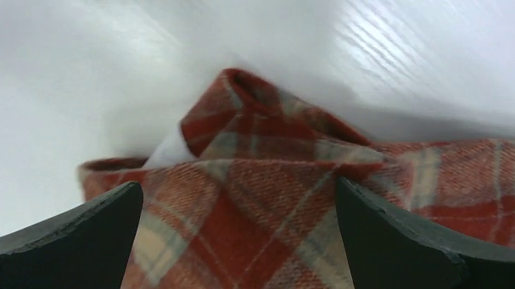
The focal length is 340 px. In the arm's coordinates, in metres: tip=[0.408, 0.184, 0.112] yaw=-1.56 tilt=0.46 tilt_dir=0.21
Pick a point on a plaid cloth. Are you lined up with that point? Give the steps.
Plaid cloth: pixel (265, 226)
Going straight down, the gripper lands at: (240, 174)
Offset right in the image ~ 0.012 m
Offset up in the image ~ -0.021 m
Image right, in the arm's axes = (cos(yaw), sin(yaw)) = (cos(-1.56), sin(-1.56)) = (0.011, -1.000)
Image up, in the arm's axes = (-sin(yaw), cos(yaw)) = (1.000, 0.011)
Move = offset right * image right + offset up * image up = 0.012 * (0.011, -1.000) + (-0.021) * (1.000, 0.011) = (-0.021, -0.012) m
Target = tip + move = (0.408, 0.184) + (-0.021, -0.012) = (0.387, 0.172) m
Distance to move = sqrt((-0.021)**2 + (-0.012)**2) = 0.024 m
Lined up (within 0.02 m)? 0.024 >= 0.02, so no
